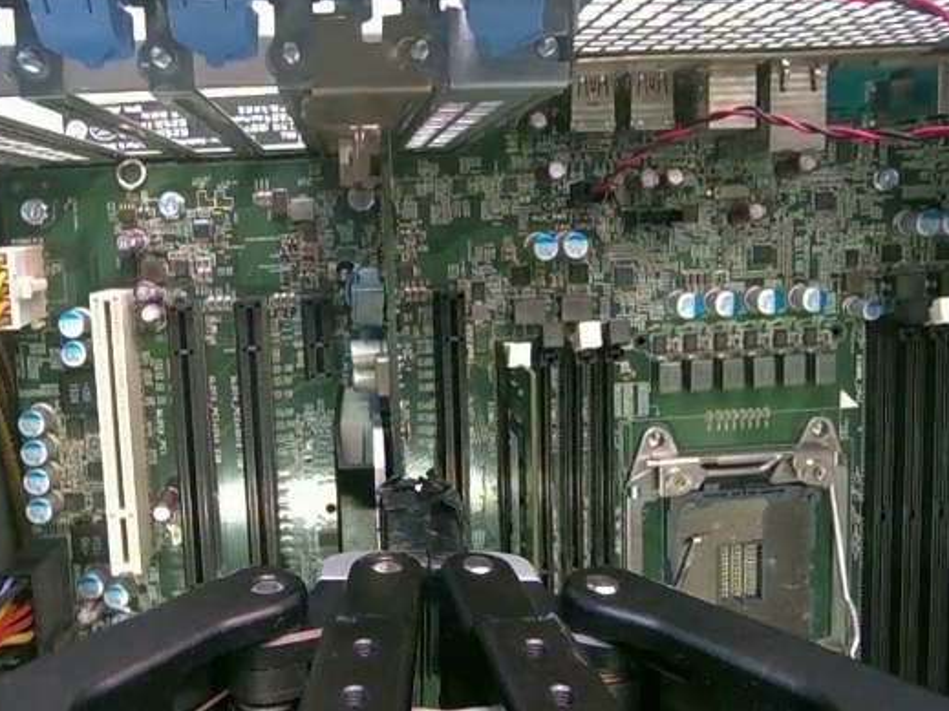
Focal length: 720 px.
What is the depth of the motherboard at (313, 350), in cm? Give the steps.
True span ≈ 27.5 cm
Edges: (16, 341), (865, 367)
Span in the image = √((865 − 16)² + (367 − 341)²) = 849 px
Distance = focal length × true span ÷ span in the image = 720 × 27.5 ÷ 849 = 23.3 cm
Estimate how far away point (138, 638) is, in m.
0.09
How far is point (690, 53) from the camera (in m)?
0.19
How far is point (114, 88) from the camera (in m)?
0.12
